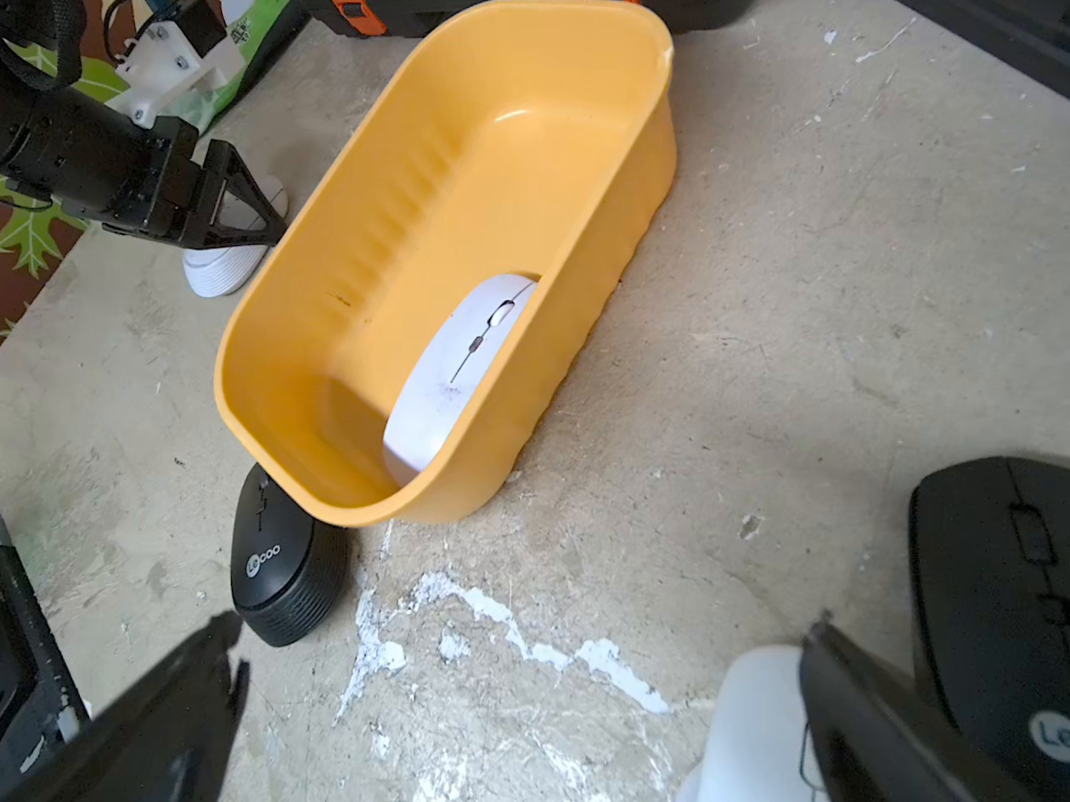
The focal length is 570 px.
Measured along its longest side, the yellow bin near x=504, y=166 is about 25.1 cm.
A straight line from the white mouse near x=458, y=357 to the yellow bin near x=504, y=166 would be 13.1 cm long.
